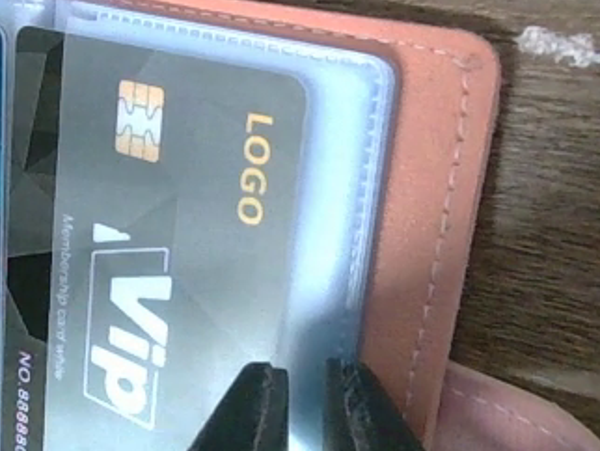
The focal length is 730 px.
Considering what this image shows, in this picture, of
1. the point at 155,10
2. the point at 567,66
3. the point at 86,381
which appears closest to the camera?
the point at 567,66

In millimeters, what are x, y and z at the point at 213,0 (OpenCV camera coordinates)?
(-12, -31, 98)

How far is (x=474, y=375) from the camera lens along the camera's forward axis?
0.305 feet

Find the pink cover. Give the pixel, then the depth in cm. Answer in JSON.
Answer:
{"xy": [429, 183], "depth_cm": 8.6}

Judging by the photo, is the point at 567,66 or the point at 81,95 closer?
the point at 567,66

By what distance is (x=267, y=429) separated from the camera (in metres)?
0.08

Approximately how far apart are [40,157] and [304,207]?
49 millimetres

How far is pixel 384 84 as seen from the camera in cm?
8.4

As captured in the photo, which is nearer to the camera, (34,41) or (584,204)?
(584,204)

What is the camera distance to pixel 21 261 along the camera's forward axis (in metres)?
0.12

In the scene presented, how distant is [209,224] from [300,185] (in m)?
0.02

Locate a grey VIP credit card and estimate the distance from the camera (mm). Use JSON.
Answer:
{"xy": [151, 276], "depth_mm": 108}

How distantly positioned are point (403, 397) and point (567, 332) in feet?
0.07

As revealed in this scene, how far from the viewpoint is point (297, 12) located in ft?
0.30

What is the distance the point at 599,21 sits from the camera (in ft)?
0.25

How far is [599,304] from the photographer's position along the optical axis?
84 mm

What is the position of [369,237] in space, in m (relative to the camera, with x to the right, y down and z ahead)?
(0.009, 0.001, 0.090)

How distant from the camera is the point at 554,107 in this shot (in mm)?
81
